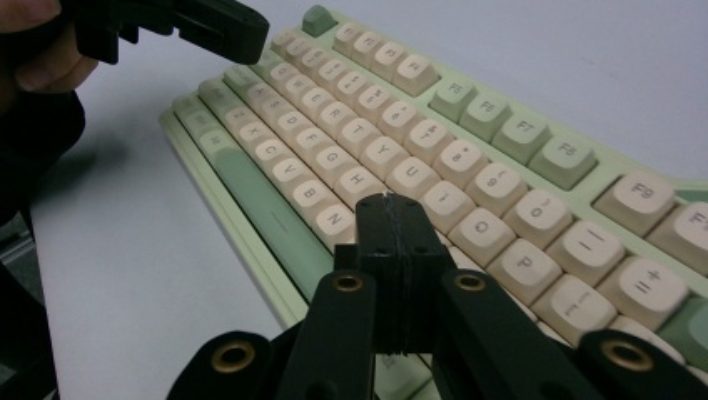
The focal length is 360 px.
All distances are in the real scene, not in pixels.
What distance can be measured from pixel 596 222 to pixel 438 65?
110 millimetres

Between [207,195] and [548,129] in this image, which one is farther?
[207,195]

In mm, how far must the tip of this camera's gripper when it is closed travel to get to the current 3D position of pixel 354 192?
43

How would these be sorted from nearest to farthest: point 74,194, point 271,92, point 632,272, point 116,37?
point 632,272 → point 116,37 → point 271,92 → point 74,194

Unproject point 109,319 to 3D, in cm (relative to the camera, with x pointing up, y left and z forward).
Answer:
(-5.7, 11.6, 17.2)

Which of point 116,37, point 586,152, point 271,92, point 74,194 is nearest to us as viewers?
point 586,152

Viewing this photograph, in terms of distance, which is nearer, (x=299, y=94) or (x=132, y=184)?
(x=299, y=94)

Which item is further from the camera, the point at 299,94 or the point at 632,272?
the point at 299,94

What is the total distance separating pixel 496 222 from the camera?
132mm

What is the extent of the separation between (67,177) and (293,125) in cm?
17.2

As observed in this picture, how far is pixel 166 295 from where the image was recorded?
0.572 feet

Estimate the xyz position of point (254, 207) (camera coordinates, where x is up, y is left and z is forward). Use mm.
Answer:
(-4, 44, 162)

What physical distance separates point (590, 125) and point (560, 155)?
0.074 meters

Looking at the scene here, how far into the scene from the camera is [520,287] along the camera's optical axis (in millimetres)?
119

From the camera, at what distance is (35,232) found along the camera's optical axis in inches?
8.52

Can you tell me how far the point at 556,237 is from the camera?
0.413 feet

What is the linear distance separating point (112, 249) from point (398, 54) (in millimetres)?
188

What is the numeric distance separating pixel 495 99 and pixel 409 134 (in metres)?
0.040

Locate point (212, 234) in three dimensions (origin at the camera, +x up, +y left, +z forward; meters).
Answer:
(-0.018, 0.074, 0.192)

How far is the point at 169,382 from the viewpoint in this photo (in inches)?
5.87

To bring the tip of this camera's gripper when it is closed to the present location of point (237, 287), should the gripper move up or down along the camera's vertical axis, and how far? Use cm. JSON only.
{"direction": "down", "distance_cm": 3.5}

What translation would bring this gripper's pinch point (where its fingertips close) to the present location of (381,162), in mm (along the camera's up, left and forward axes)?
(23, -4, 48)

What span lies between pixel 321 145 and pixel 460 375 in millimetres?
131

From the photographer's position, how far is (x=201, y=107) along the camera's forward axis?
21.8 cm

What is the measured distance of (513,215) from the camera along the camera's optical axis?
0.132m

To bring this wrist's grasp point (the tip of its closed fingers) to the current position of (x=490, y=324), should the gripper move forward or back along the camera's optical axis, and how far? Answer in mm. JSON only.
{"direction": "back", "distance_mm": 56}

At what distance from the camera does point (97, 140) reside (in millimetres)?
262
